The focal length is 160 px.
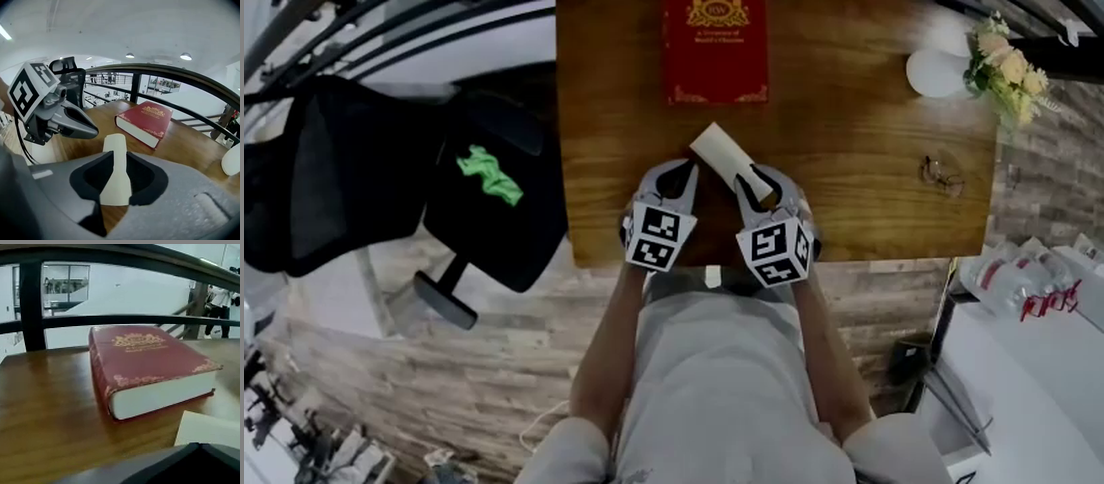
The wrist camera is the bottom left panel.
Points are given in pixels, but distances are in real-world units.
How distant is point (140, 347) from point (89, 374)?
104 mm

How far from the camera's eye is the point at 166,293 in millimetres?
2018

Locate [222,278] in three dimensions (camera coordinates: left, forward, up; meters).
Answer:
(-0.370, 0.490, 0.357)

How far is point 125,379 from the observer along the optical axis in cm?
19.2

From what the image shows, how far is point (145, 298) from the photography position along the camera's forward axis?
2003 millimetres

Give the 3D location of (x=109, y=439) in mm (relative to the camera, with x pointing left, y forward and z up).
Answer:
(16, 175, -83)

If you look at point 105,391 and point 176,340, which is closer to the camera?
point 105,391

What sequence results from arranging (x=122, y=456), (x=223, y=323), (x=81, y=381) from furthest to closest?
(x=223, y=323) > (x=81, y=381) > (x=122, y=456)

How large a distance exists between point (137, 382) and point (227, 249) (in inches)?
170.11

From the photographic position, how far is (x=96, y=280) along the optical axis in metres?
5.15

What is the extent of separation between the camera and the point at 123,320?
0.51 m

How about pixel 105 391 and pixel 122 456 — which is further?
pixel 105 391

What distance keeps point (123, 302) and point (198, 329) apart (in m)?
1.13

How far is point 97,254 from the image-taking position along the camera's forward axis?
40.5cm

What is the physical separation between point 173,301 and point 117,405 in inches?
87.46

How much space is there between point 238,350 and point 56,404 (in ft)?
1.69

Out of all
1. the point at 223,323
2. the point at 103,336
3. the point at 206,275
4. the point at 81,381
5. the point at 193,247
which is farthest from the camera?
the point at 193,247

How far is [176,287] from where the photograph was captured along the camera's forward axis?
2.00 metres

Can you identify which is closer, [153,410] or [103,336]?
[153,410]

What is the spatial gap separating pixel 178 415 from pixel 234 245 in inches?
175.96

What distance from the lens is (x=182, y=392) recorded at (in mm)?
208

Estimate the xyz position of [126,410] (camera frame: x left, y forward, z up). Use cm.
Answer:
(-0.5, 19.3, -5.6)

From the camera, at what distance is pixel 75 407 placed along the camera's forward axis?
229 millimetres
